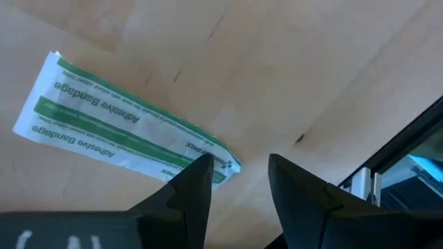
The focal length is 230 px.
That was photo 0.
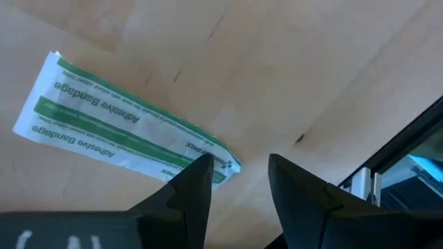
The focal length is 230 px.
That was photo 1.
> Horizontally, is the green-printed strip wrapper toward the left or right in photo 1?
left
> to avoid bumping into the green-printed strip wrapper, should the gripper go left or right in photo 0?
right
